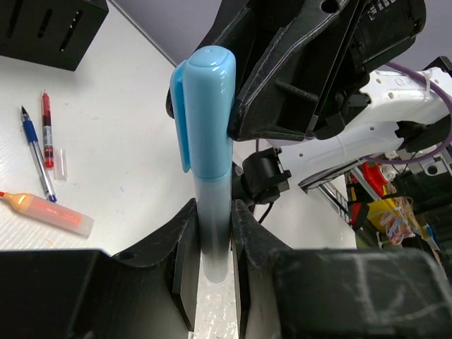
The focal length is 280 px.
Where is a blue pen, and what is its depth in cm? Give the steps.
Location: (203, 80)
Edge pixels: (202, 48), (202, 253)
Apparent span = 253 − 48 = 205 px
Physical span ≈ 6.8 cm
Distance = focal length × physical span ÷ apparent span = 280 × 6.8 ÷ 205 = 9.3 cm
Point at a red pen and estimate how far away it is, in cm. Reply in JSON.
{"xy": [47, 141], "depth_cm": 35.5}
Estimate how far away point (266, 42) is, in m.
0.133
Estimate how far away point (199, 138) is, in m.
0.100
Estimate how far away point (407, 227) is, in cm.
323.0
